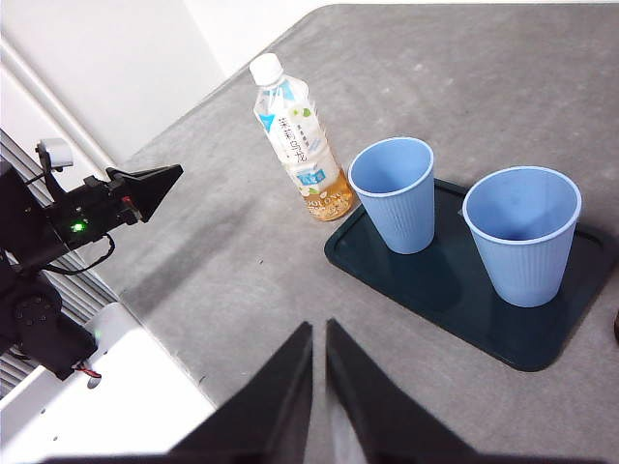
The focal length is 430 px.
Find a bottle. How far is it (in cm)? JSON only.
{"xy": [284, 110], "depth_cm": 43.1}
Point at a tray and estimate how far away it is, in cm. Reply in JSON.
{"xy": [441, 282], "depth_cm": 43.6}
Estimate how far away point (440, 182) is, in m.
0.53
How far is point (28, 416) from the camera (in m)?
0.51
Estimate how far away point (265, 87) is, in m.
0.42
